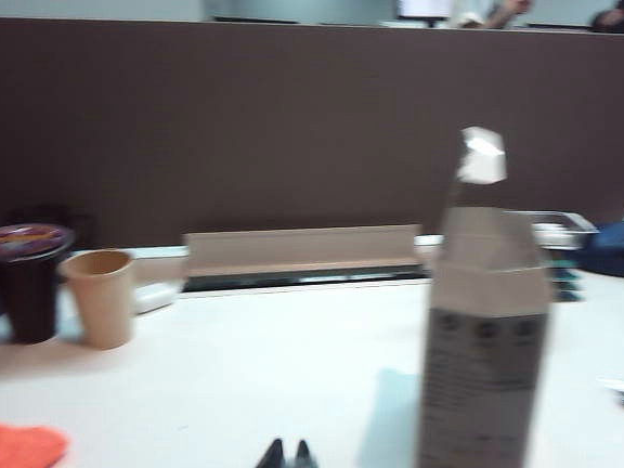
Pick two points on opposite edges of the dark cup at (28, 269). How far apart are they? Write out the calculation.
Actual size: about 13.6 cm
Endpoints: (28, 223), (28, 343)
Size in the image = 343 - 223 = 120 px
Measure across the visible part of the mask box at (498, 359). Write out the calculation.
Actual size: about 7.1 cm
Endpoints: (425, 348), (540, 366)
Size in the image = sqrt((540 - 425)^2 + (366 - 348)^2) = 116 px
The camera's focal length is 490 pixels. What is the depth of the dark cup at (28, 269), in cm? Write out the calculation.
Distance = focal length * actual size / size in the image = 490 * 13.6 / 120 = 55.5 cm
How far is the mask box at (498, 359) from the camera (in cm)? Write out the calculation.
Distance = focal length * actual size / size in the image = 490 * 7.1 / 116 = 30.0 cm
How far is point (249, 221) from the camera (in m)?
0.794
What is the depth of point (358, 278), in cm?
74.0
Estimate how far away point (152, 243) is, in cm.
78.2
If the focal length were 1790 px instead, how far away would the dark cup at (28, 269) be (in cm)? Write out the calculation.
Distance = focal length * actual size / size in the image = 1790 * 13.6 / 120 = 202.9 cm
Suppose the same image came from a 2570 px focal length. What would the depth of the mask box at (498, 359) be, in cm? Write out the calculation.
Distance = focal length * actual size / size in the image = 2570 * 7.1 / 116 = 157.3 cm
